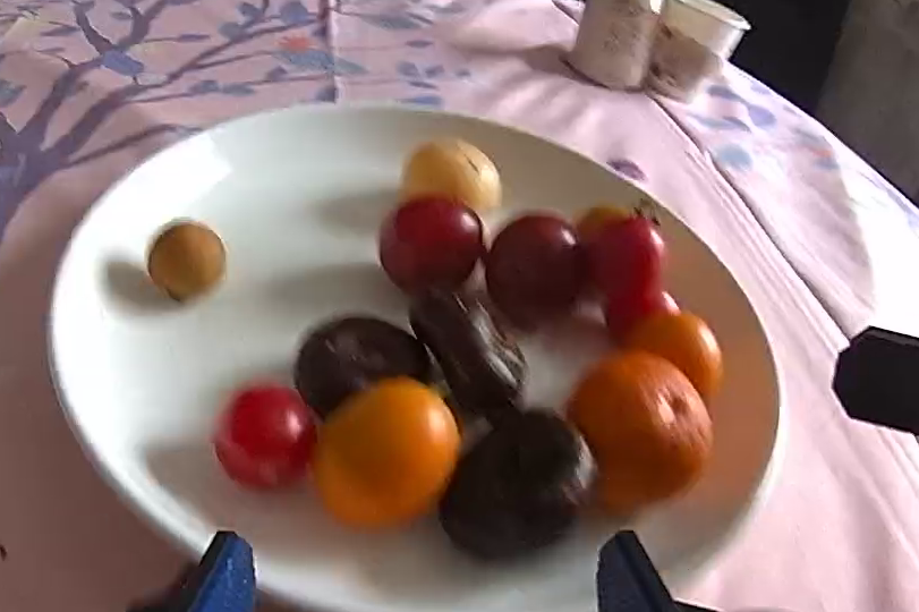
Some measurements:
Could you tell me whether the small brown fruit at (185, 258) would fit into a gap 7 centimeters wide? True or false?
true

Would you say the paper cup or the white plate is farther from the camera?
the paper cup

